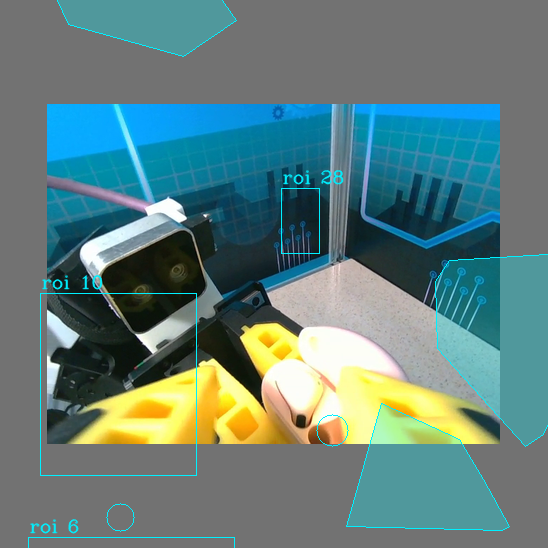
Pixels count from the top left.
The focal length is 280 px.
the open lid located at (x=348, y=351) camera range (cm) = 9.5
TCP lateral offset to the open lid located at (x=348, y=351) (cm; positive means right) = 2.4
